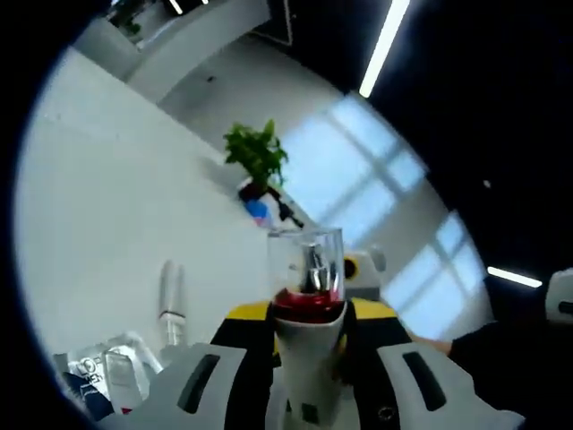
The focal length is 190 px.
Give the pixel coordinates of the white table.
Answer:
[116,206]

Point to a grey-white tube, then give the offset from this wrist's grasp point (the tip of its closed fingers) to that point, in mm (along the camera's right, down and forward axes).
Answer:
[170,300], offset (-142, 35, 30)

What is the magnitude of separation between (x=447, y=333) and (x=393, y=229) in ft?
7.802

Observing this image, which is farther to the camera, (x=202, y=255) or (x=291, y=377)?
(x=202, y=255)

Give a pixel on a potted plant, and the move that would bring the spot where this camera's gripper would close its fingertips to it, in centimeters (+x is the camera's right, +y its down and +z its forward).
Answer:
[257, 157], offset (-20.4, -32.8, 65.7)

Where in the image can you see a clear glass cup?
(306,269)

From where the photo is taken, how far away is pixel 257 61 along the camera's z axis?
2117mm

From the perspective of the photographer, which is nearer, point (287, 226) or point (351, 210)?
point (287, 226)

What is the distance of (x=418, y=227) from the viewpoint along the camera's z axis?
7.540ft

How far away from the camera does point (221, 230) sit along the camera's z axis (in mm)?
472

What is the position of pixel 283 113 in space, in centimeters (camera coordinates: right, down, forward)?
(-28.3, -142.0, 221.9)

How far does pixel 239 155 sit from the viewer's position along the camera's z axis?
765 mm

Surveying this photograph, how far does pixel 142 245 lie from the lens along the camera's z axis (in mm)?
195

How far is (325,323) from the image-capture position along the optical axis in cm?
8.3

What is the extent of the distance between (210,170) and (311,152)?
1.689m

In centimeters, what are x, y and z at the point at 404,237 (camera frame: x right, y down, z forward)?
(132.6, 22.3, 229.7)

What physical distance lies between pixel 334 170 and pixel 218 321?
2255 mm

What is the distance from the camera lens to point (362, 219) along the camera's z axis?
90.72 inches

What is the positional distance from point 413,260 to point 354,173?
4.680 ft

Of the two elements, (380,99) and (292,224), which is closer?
(292,224)

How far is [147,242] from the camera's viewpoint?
20.6cm

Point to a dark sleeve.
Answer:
(501, 358)
